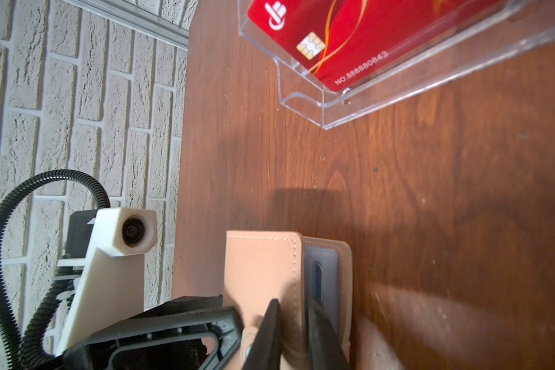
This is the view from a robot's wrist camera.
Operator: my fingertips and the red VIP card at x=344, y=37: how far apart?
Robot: About 106 millimeters.
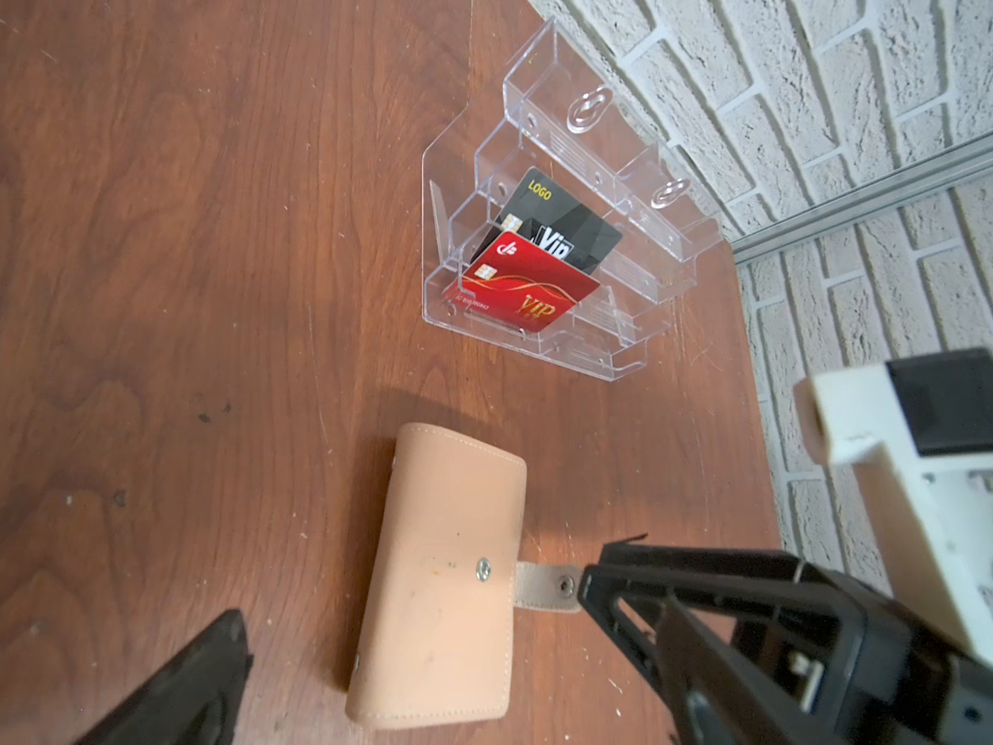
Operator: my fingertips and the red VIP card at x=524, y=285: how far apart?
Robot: About 186 millimeters.
